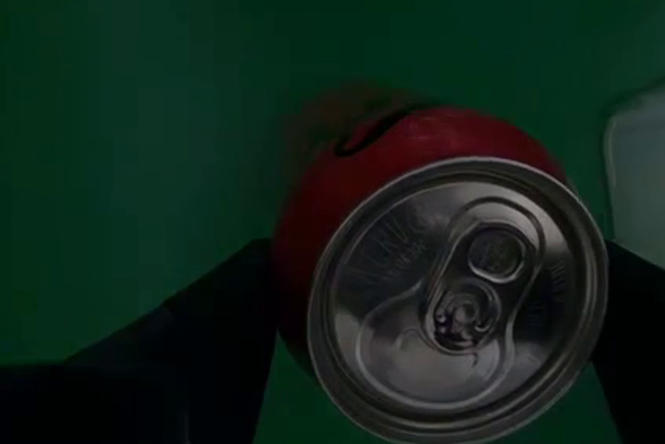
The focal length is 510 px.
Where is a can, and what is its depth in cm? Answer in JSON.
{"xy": [439, 249], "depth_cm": 8.0}
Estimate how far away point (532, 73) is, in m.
0.225
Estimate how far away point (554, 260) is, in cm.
8.3
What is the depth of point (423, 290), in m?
0.080
